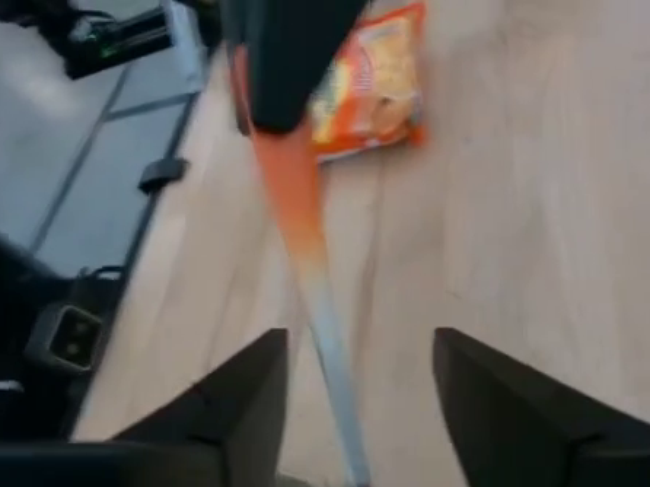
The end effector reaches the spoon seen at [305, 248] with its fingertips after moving 1cm to the left, 2cm up and 1cm forward.
